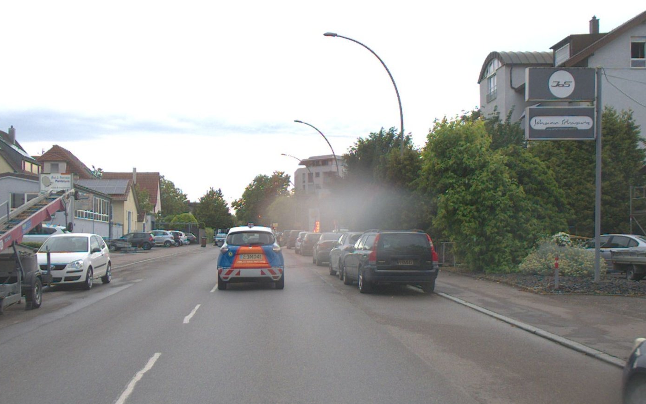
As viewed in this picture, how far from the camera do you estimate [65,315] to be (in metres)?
13.6

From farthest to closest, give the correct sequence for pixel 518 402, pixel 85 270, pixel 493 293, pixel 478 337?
pixel 85 270 > pixel 493 293 > pixel 478 337 > pixel 518 402

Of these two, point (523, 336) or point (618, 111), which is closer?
point (523, 336)

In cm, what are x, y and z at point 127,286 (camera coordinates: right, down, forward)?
(-549, 224, 2067)

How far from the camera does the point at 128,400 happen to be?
6.51m

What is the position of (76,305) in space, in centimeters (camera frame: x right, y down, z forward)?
(-525, 209, 1560)

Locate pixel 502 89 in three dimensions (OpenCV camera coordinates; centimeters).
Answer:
(1141, -685, 4861)

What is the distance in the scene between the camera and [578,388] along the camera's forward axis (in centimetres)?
737

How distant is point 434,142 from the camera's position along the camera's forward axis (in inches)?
949

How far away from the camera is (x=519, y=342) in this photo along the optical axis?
10238mm

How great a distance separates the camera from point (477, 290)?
17.9 m

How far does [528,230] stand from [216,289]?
10019 mm

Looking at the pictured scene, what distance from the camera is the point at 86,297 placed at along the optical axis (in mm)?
17398

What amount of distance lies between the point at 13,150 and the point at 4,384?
74.0 meters

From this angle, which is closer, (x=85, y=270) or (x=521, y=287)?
(x=521, y=287)

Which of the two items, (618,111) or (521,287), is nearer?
(521,287)

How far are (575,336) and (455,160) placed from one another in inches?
529

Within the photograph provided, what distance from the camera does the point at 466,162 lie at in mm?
23460

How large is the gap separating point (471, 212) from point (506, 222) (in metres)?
1.09

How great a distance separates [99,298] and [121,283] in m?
4.56

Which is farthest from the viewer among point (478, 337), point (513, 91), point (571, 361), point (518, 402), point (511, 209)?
point (513, 91)

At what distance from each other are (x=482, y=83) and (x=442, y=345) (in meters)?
45.2

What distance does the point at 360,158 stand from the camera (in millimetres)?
46158
